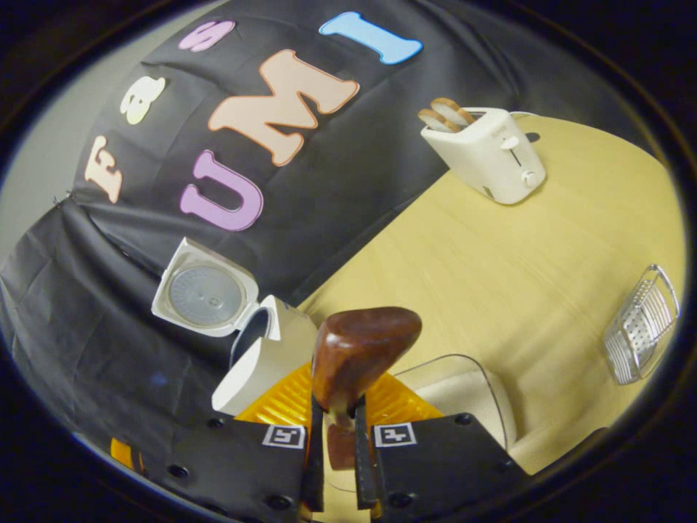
> Find the depth of the spot at pixel x=401, y=244. [centimeters]
about 52.9 cm
> Find the depth of the spot at pixel x=354, y=378. [centimeters]
about 7.6 cm
> Find the depth of the spot at pixel x=175, y=266. [centimeters]
about 41.8 cm
> Find the depth of the spot at pixel x=256, y=419. [centimeters]
about 7.1 cm
> Find the depth of the spot at pixel x=311, y=427. [centimeters]
about 7.0 cm
> Find the depth of the spot at pixel x=252, y=143. [centimeters]
about 53.5 cm
> 70 cm — is the spot at pixel x=404, y=272 closer than that to the camera?
yes
> If I drew a straight line from the spot at pixel x=175, y=266 to the spot at pixel x=311, y=427, how long would it be? [centimeters]
about 51.4 cm
